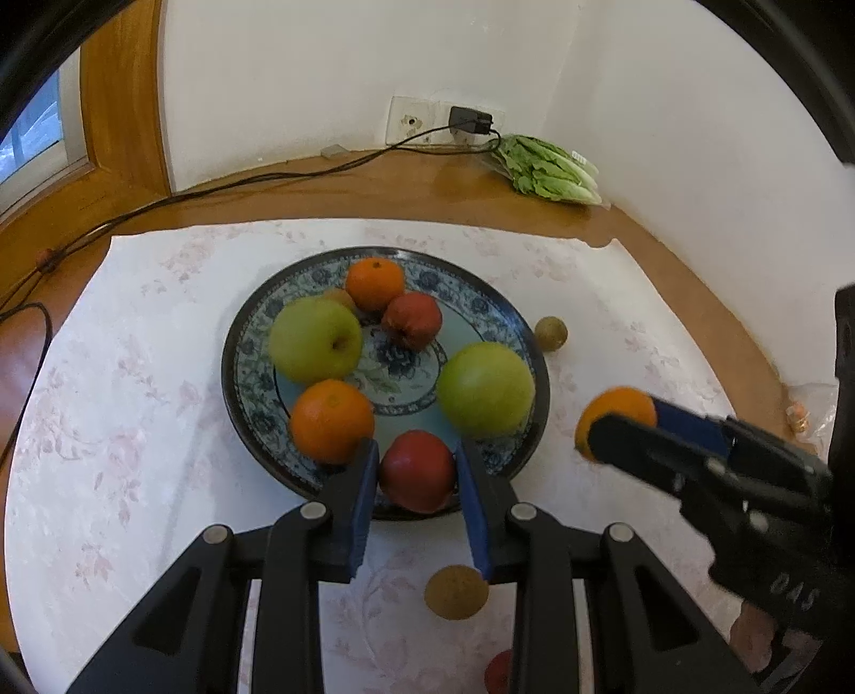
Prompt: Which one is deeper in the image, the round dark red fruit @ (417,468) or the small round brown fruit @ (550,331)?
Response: small round brown fruit

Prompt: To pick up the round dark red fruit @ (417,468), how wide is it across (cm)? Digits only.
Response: 2.7

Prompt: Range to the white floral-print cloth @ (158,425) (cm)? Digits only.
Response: 13.2

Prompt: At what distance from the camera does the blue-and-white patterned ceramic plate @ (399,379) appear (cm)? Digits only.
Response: 17.4

